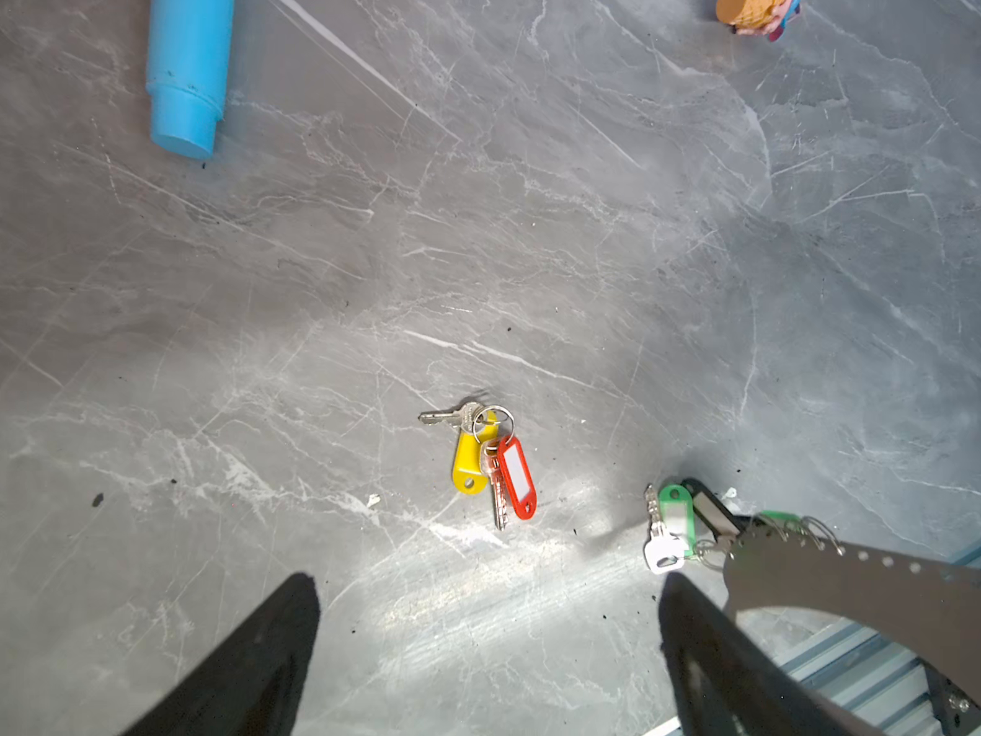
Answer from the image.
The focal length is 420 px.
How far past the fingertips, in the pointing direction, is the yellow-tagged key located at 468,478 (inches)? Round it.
5 in.
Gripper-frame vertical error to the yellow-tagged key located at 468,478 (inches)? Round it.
Down 3 in.
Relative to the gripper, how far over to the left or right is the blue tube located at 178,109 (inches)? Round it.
Left 6 in.
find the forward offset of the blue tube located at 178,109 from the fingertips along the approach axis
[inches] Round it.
6 in.
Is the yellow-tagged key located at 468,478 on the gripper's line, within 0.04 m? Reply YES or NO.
NO.
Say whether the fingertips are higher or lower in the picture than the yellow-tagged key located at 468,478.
Lower.
